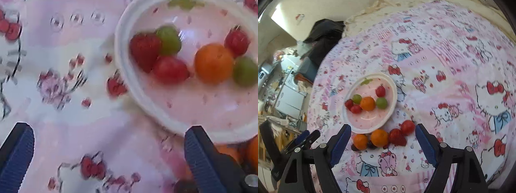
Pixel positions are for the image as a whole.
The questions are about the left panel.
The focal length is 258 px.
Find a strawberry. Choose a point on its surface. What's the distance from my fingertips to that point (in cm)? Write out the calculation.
Where the fingertips would meet: pixel (107, 129), depth ≈ 13.1 cm
Strawberry: pixel (144, 49), depth ≈ 24.6 cm
Ahead = object depth - fingertip depth = 24.6 - 13.1 = 11.5 cm
Right of the fingertips ≈ 3.5 cm
Down from the fingertips ≈ -4.7 cm
Straight-line distance = √(ahead² + right² + down²) = √(11.5² + 3.5² + (-4.7)²) = 12.9 cm
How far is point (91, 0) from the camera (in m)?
0.285
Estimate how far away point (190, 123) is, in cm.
22.6
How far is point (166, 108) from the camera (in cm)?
23.6
